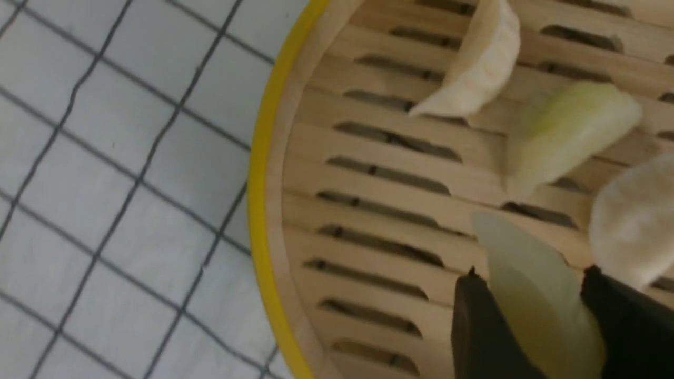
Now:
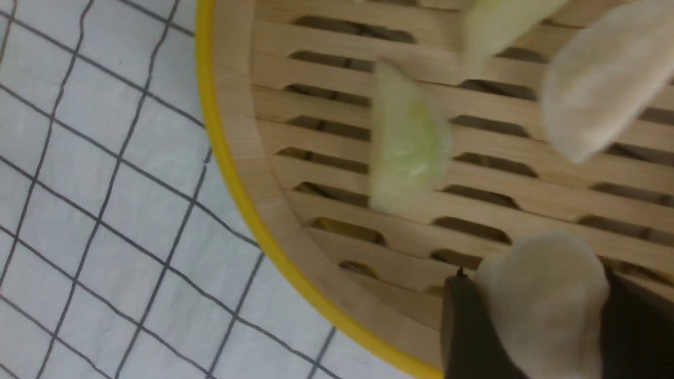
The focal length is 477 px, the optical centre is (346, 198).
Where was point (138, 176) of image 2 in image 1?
[117, 279]
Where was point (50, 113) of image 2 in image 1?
[14, 196]
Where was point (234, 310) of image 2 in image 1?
out of view
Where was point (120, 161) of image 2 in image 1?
[96, 260]
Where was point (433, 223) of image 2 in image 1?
hidden
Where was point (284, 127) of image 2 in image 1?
[314, 237]
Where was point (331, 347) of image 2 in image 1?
out of view
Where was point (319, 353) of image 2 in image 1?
out of view
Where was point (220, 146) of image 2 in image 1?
[265, 262]
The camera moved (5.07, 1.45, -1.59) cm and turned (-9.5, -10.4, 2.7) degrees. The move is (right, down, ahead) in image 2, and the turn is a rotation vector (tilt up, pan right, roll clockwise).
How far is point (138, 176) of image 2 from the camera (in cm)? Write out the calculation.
Same point in image 1: (117, 279)
Lens distortion: small
With the camera's turn undone = (117, 279) rotated by (9.5, 10.4, -2.7) degrees = (221, 204)
Shift in x = 221 - 138 = 83 px
Pixels from centre = 221 - 346 = -125 px
Depth = (focal length * move right - pixels from centre * move ahead) / shift = (477 * 5.07 - (-125) * (-1.59)) / 83 = (2418.39 - 198.75) / 83 = 2219.64 / 83 = 26.7 cm
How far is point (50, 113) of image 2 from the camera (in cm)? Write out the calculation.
Same point in image 1: (14, 196)
Lens distortion: small
With the camera's turn undone = (14, 196) rotated by (9.5, 10.4, -2.7) degrees = (125, 133)
Shift in x = 125 - 50 = 75 px
Pixels from centre = 125 - 346 = -221 px
Depth = (focal length * move right - pixels from centre * move ahead) / shift = (477 * 5.07 - (-221) * (-1.59)) / 75 = (2418.39 - 351.39) / 75 = 2067 / 75 = 27.6 cm
